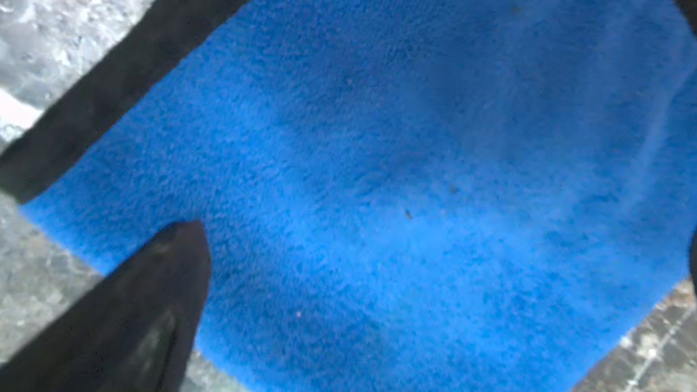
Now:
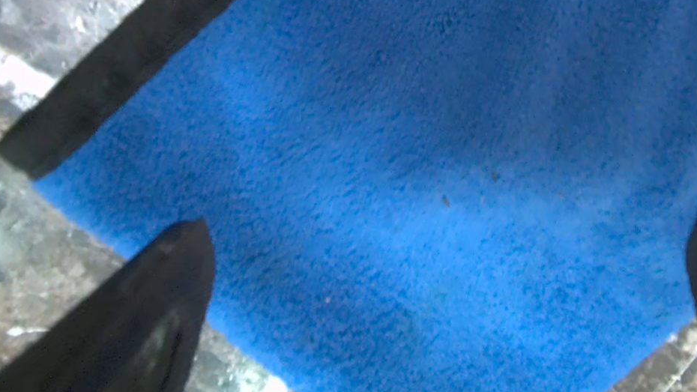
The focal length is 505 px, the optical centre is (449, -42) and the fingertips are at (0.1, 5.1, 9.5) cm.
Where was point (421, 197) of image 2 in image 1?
[386, 212]
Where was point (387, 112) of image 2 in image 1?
[353, 132]
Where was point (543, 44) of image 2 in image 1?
[494, 67]
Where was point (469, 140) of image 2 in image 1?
[429, 157]
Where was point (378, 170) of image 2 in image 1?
[346, 188]
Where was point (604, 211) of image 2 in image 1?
[554, 220]
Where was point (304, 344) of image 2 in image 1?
[276, 357]
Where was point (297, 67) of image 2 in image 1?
[270, 92]
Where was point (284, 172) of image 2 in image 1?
[257, 192]
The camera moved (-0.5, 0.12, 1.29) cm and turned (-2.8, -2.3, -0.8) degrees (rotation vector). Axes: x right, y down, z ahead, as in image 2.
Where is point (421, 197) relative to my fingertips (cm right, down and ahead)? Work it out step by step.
Same point in image 1: (386, 212)
Lens distortion: small, but non-square pixels can throw off triangulation
Estimated depth ≈ 12.0 cm
Right of the camera ≈ -0.7 cm
Down from the camera ≈ 5.3 cm
Offset = (right, down, depth) − fingertips = (-0.7, 5.3, 12.0) − (0.1, 5.1, 9.5) = (-0.8, 0.2, 2.5) cm
Is that point where the fingertips would close? no
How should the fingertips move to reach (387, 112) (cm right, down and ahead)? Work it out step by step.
Same point in image 1: (353, 132)
Lens distortion: small
With the camera's turn undone = (353, 132) rotated by (2.8, 2.3, 0.8) degrees = (373, 103)
Shift in x = 373 − 387 = -14 px
Pixels from centre = 373 − 449 = -76 px
Depth = (focal length × move right − pixels from centre × move ahead) / shift = (505 × (-0.5) − (-76) × 1.29) / (-14) = (-252.5 − (-98.04)) / (-14) = -154.46 / (-14) = 11.0 cm
Right of the camera ≈ -1.4 cm
Down from the camera ≈ 3.1 cm
Offset = (right, down, depth) − fingertips = (-1.4, 3.1, 11.0) − (0.1, 5.1, 9.5) = (-1.5, -2.0, 1.5) cm
Is that point where the fingertips would close? no
